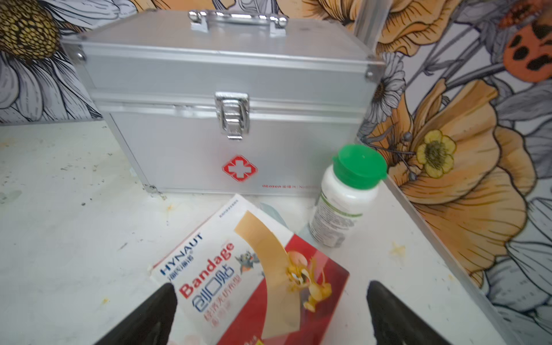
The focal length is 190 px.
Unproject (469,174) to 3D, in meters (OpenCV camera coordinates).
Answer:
(0.259, -0.007, 0.253)

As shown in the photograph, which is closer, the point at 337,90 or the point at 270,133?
the point at 337,90

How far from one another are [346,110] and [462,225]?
0.24 metres

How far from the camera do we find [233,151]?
0.696ft

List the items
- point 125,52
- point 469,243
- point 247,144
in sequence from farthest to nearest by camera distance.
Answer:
point 469,243, point 247,144, point 125,52

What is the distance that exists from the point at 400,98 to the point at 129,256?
1.495ft

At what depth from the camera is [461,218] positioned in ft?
0.88

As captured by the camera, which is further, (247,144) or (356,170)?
(247,144)

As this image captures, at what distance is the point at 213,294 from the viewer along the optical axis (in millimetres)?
146

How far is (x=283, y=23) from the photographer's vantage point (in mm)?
196

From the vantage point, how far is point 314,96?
0.562ft

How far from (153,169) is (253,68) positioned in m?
0.16

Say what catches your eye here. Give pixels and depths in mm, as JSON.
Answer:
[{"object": "red-and-white cardboard bandage box", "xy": [254, 269], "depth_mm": 161}]

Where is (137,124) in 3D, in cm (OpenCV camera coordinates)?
(-13.0, -5.1, 18.8)

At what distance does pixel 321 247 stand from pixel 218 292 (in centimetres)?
12.5

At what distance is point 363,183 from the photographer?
155mm

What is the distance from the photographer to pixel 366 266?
8.43 inches

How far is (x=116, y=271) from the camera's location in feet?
0.64
